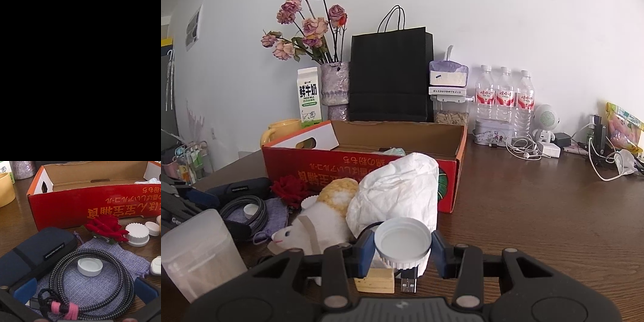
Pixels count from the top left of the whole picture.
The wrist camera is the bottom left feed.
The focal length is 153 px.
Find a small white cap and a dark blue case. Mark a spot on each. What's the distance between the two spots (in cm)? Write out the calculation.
Small white cap: at (90, 267), depth ≈ 17.0 cm
Dark blue case: at (22, 259), depth ≈ 16.2 cm
Difference in the image plane ≈ 7.8 cm
Depth difference = 17.0 − 16.2 = 0.8 cm
Distance = √(difference in the image plane² + depth difference²) = √(7.8² + 0.8²) = 7.8 cm
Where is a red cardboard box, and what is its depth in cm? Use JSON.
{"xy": [107, 202], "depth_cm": 23.2}
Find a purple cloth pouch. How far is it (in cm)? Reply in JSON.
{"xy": [126, 258], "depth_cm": 18.8}
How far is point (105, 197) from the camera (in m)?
0.225
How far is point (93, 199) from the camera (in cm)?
22.4
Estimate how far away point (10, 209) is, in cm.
33.8
